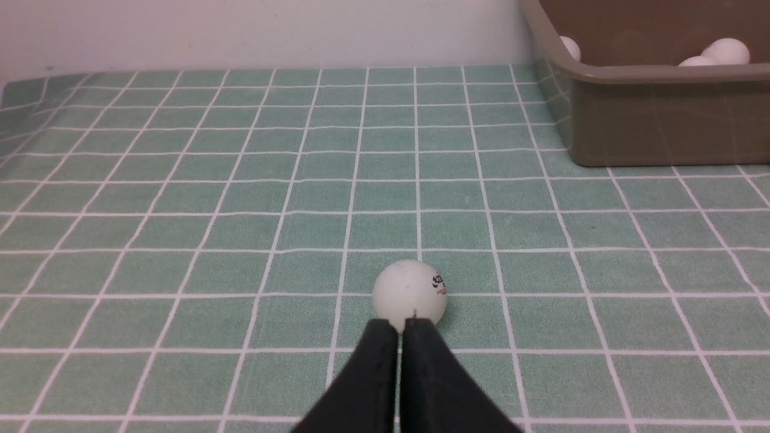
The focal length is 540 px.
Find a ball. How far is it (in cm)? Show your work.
Pixel: (410, 287)
Endpoints: (373, 304), (445, 284)
Size in pixels = √((445 - 373)² + (304 - 284)²) = 75 px
Physical size ≈ 3.8 cm
Depth = focal length × physical size / size in pixels = 540 × 3.8 / 75 = 27.4 cm
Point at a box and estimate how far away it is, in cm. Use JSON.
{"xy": [645, 112], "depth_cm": 34.8}
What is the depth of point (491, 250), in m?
0.331
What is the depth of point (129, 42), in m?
0.527
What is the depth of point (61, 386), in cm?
26.5
